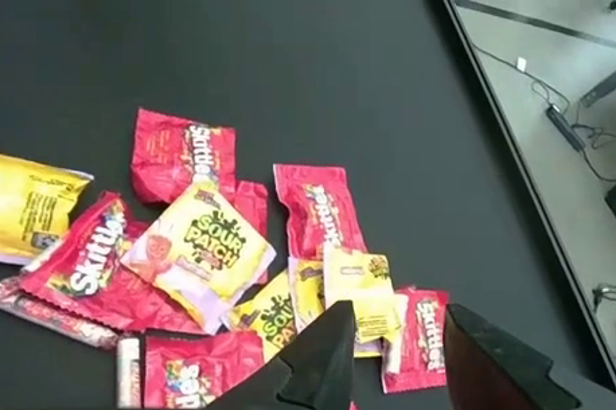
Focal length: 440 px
Drawing a vertical line through the yellow packet @ (2, 196), how many of the red packet @ (414, 363) and the yellow packet @ (2, 196) lie strictly to its left in the picture: none or one?
Answer:
None.
A hand reaching in from which edge of the photo is more likely to knock the red packet @ (414, 363), left or right?
Answer:
Right.
If the screen darkens row by row starting at the top, which of the red packet @ (414, 363) or the yellow packet @ (2, 196) goes dark first?
Answer:
The yellow packet.
